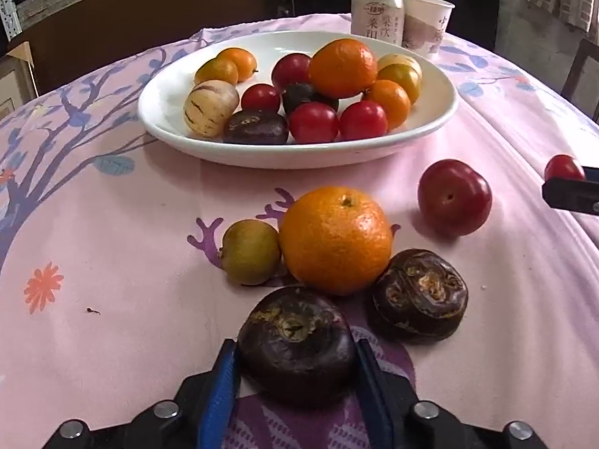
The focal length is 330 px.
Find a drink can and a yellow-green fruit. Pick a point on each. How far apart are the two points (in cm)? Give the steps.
Drink can: at (377, 10), depth ≈ 27.0 cm
Yellow-green fruit: at (251, 255), depth ≈ 13.4 cm
Difference across the image ≈ 30.4 cm
Depth difference = 27.0 - 13.4 = 13.6 cm
Distance = √(difference across the image² + depth difference²) = √(30.4² + 13.6²) = 33.3 cm
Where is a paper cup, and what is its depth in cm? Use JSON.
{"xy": [427, 15], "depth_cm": 27.6}
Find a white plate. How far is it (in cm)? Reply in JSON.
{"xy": [162, 95], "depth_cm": 23.0}
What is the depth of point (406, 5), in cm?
27.7
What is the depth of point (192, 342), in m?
0.134
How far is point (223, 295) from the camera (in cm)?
14.6
